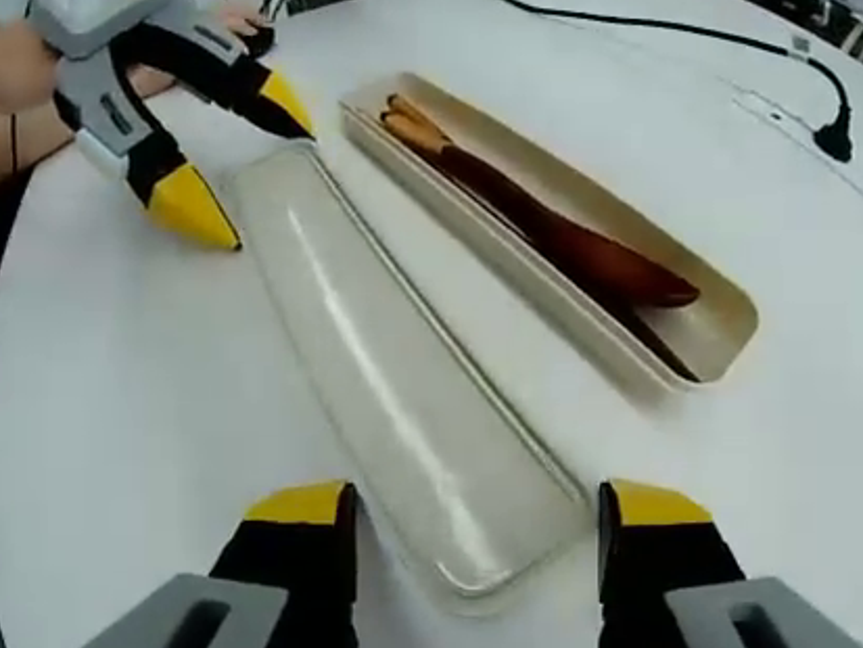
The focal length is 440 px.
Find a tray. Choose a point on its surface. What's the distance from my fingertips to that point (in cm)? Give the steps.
Where the fingertips would meet: pixel (505, 468), depth ≈ 12.8 cm
Tray: pixel (479, 502), depth ≈ 12.0 cm
Forward = object depth - fingertip depth = 12.0 - 12.8 = -0.8 cm
Right of the fingertips ≈ -0.8 cm
Down from the fingertips ≈ 0.9 cm
Total distance = √(forward² + right² + down²) = √((-0.8)² + (-0.8)² + 0.9²) = 1.4 cm
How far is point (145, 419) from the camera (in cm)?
13.3
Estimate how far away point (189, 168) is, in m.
0.17
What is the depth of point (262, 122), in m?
0.22
